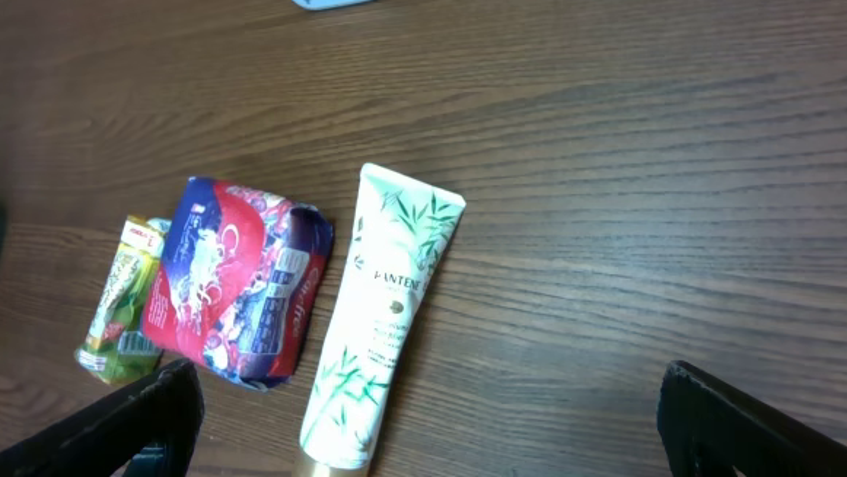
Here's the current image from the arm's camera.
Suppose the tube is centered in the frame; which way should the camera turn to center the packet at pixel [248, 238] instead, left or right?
left

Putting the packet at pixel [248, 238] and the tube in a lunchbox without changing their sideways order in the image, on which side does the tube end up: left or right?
right

